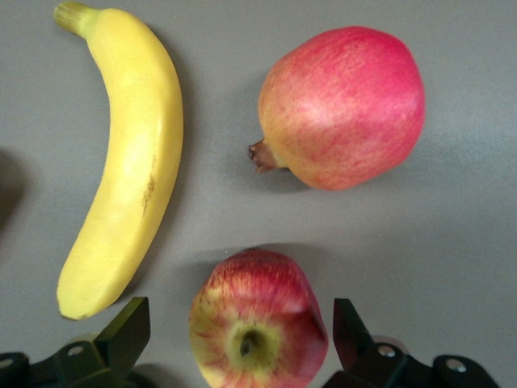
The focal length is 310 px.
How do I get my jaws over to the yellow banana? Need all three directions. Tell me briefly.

0.056 meters to the left, 0.131 meters up and 0.011 meters forward in the gripper frame.

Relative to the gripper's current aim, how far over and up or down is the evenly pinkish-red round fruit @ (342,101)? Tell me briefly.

0.042 meters to the right and 0.103 meters up should do it.

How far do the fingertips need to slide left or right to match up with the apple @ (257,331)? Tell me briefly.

That's 0.009 meters to the right.

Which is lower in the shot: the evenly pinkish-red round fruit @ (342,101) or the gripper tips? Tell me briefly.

In the shot, the gripper tips appear lower than the evenly pinkish-red round fruit @ (342,101).

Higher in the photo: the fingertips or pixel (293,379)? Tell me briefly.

In the photo, the fingertips appear higher than pixel (293,379).

